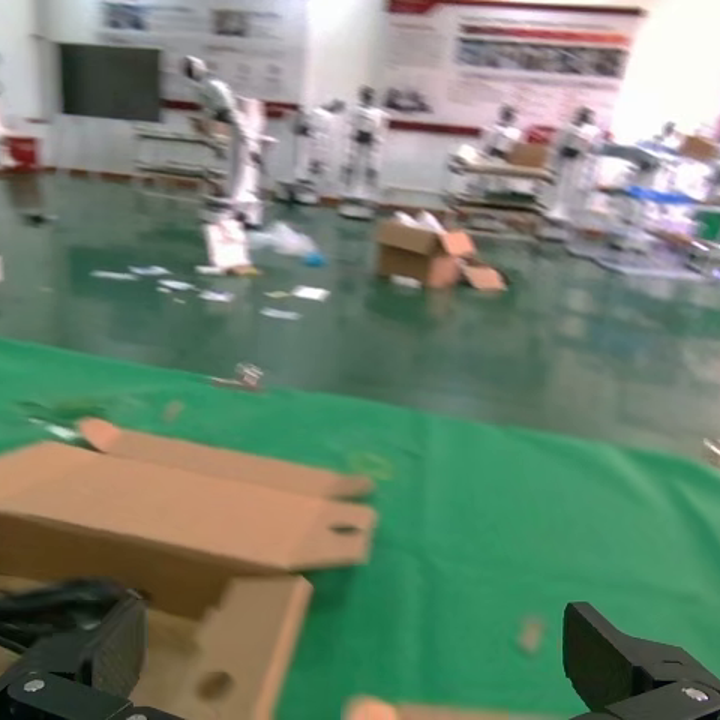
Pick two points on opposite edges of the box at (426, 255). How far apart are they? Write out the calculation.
Actual size ≈ 57.0 cm
Edge pixels: (378, 247), (457, 261)
Size in the image = √((457 - 378)² + (261 - 247)²) = 80 px
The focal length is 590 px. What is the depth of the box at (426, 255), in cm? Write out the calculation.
Distance from the camera = focal length · actual size / size in the image = 590 · 57.0 / 80 = 420.4 cm
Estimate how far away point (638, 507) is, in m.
0.574
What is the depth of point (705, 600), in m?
0.465
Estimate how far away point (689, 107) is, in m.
4.927
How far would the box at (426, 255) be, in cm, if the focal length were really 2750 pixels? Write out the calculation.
Distance from the camera = focal length · actual size / size in the image = 2750 · 57.0 / 80 = 1959.4 cm
